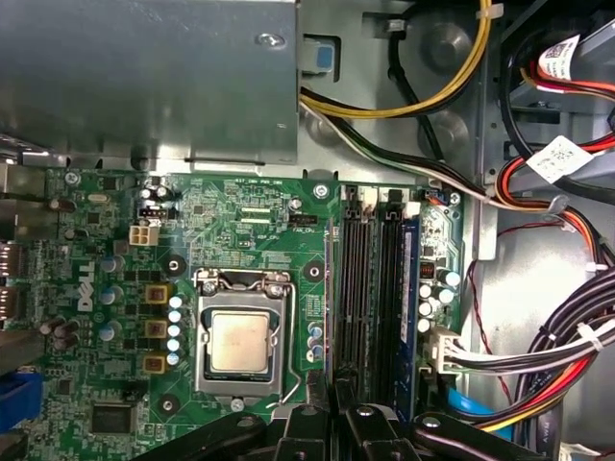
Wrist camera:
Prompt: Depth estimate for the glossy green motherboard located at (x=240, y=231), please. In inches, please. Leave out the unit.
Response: 8.1

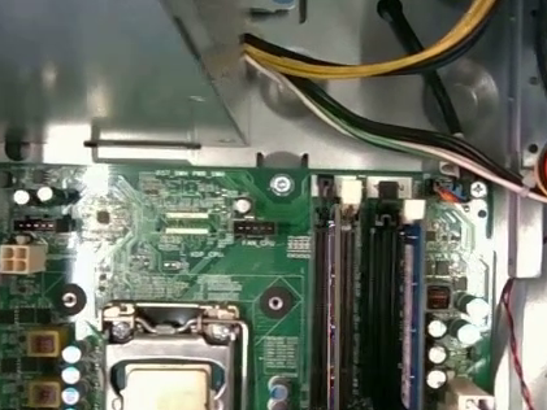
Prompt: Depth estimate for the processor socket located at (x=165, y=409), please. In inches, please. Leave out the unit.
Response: 7.2

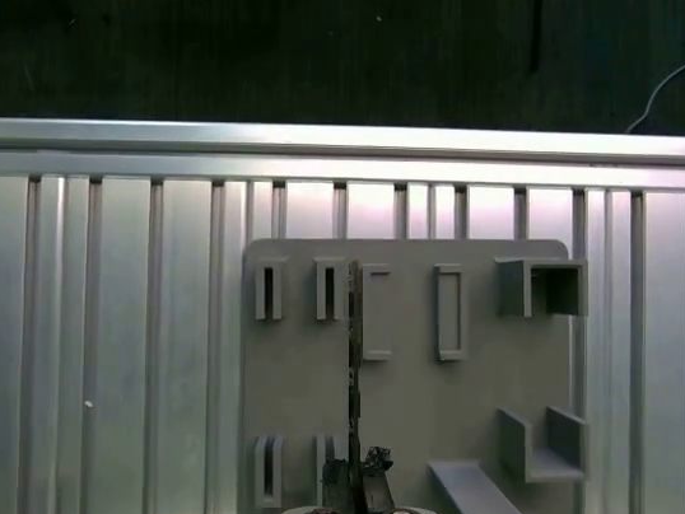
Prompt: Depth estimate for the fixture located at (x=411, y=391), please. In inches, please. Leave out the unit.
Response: 12.6

